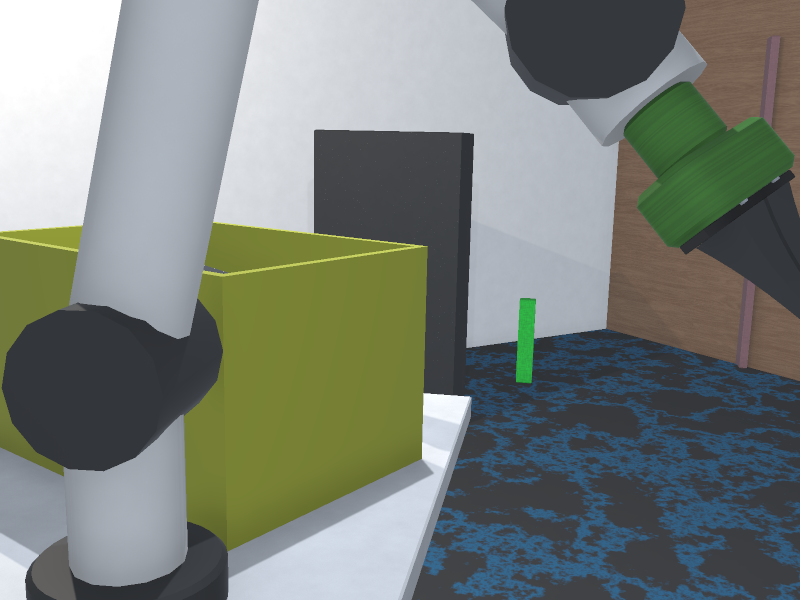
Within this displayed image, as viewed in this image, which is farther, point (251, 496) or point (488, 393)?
point (488, 393)

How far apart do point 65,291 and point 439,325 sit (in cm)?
221.8

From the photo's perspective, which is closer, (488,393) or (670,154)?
(670,154)

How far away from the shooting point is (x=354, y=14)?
3544 mm

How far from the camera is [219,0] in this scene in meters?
0.482

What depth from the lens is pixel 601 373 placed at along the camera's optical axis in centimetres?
376.0

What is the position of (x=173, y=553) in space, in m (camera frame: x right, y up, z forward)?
(-0.152, -0.170, 0.569)

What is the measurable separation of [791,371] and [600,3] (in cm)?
365.9

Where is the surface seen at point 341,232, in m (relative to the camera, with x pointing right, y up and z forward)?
(-0.203, 0.234, 2.939)

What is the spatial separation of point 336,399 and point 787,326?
11.363ft

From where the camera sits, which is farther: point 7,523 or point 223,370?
point 7,523

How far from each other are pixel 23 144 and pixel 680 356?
9.864 feet

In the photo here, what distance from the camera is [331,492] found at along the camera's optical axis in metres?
0.764

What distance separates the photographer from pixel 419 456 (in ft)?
2.852

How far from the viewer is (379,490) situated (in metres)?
0.793

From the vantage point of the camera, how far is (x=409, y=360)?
83.3 cm

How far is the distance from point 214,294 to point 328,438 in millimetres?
186

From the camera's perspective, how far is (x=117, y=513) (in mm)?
540

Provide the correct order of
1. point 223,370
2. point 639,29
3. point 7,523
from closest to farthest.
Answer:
point 639,29 < point 223,370 < point 7,523

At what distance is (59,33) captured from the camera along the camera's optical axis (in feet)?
9.714

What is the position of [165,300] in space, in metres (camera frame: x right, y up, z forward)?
(-0.144, 0.000, 0.522)

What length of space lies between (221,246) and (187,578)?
1.682ft

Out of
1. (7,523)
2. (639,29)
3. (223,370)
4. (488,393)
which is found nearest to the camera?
(639,29)
